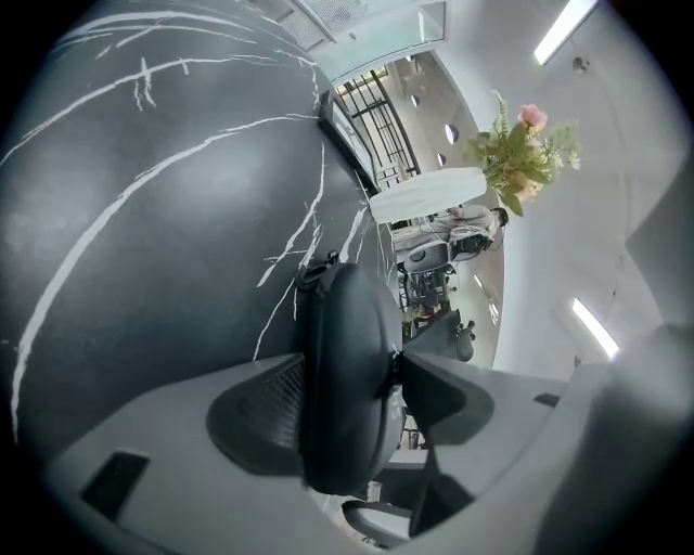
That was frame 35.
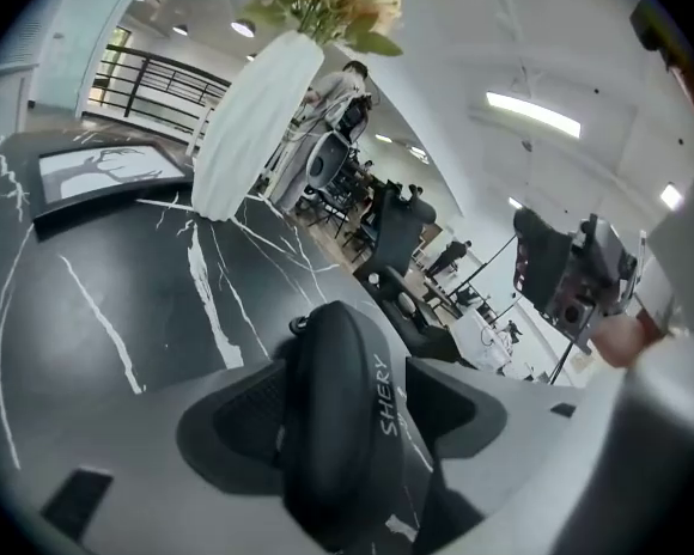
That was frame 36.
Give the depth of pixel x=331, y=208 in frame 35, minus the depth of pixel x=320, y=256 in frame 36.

-0.107 m.

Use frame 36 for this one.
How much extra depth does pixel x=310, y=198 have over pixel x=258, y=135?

Around 2.302 m.

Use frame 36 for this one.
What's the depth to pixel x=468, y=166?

Around 3.240 m.

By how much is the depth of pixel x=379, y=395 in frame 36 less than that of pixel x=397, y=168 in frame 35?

1.529 m.

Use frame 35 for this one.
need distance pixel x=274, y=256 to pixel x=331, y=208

Around 0.100 m.

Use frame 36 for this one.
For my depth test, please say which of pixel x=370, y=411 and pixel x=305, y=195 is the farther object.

Pixel x=305, y=195.

